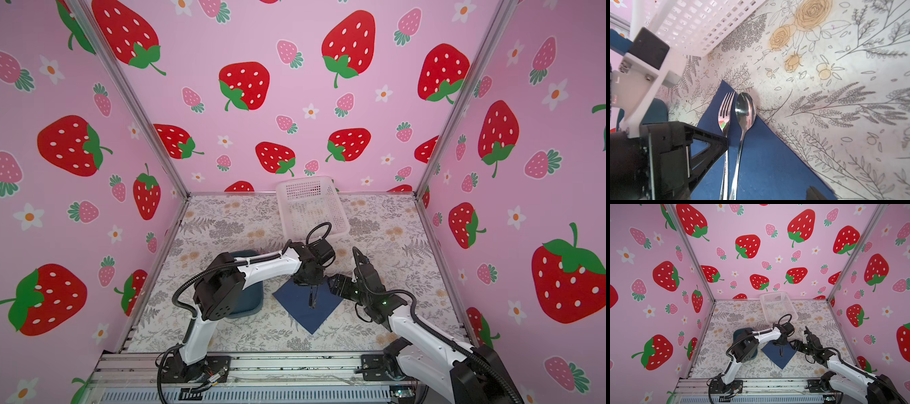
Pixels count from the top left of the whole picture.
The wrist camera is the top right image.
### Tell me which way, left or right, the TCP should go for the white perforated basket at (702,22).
left

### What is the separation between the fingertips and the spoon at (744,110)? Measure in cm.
about 10.4 centimetres

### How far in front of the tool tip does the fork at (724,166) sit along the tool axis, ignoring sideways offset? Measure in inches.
about 3.4 inches

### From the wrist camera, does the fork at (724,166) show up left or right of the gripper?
left

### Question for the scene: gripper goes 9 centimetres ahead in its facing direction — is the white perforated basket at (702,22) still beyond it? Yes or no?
yes

